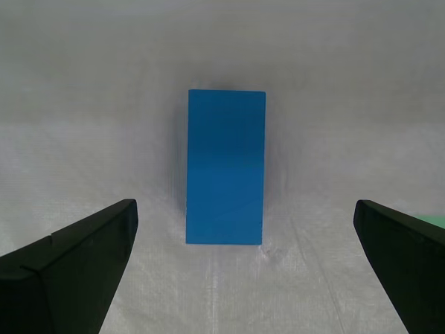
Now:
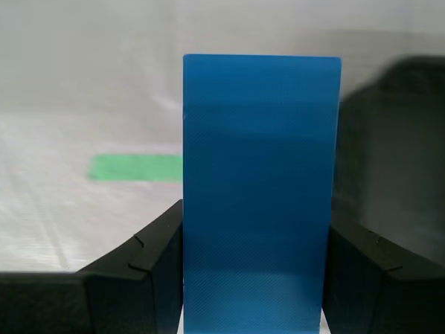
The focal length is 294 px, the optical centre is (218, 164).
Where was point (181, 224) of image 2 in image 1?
on the gripper
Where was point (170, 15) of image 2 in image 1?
out of view
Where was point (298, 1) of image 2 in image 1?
out of view
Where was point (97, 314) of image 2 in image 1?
on the gripper
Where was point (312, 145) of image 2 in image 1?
moved
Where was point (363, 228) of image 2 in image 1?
on the gripper
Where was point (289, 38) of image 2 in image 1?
out of view
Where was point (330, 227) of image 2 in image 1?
on the gripper
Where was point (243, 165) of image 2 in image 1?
moved
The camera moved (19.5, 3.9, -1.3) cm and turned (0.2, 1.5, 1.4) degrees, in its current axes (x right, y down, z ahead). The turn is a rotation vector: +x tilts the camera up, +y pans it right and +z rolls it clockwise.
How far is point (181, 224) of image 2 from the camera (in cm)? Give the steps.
Match in image 1: it moves with the camera, so can't triangulate
Estimated depth ≈ 8.2 cm
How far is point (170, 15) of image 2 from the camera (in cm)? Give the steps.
Match in image 1: out of view, so can't triangulate
Estimated depth ≈ 19.9 cm
